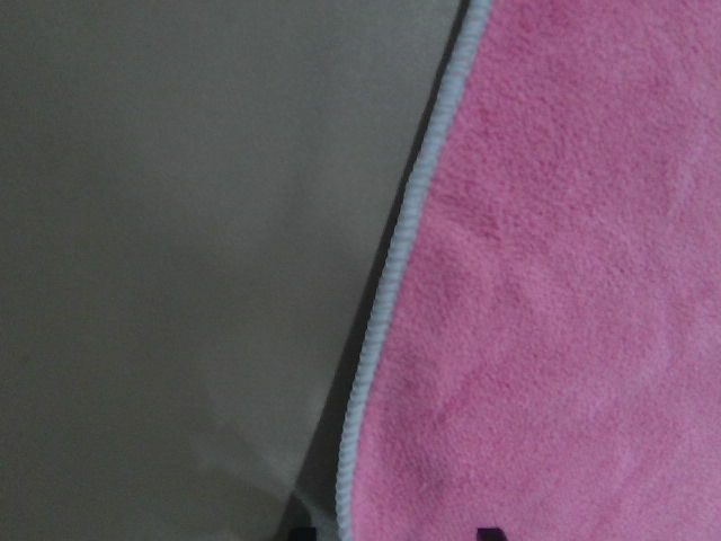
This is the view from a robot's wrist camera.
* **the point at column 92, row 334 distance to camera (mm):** 122
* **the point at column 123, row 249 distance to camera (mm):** 122
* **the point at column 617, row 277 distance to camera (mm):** 182
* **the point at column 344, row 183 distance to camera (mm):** 140
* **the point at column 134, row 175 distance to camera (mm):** 120
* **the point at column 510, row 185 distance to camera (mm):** 158
